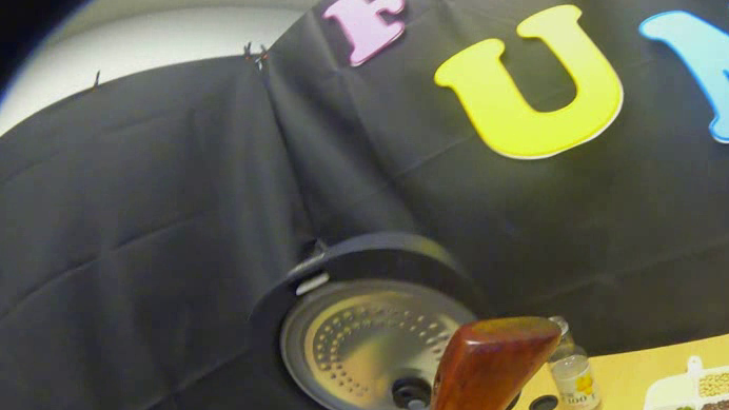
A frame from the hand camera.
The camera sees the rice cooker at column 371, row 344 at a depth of 25.8 centimetres.
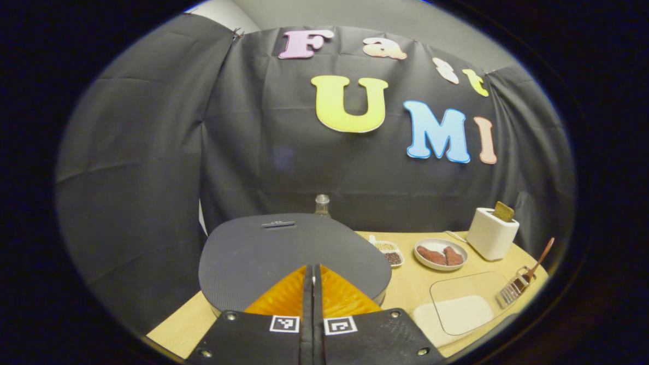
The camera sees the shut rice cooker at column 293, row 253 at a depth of 18.6 centimetres.
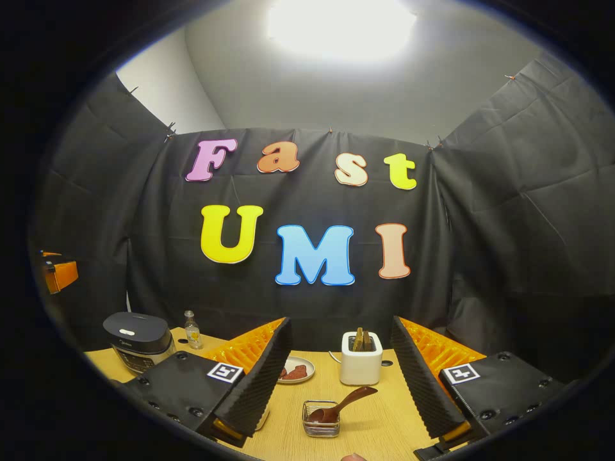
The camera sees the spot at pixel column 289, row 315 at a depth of 89.5 centimetres.
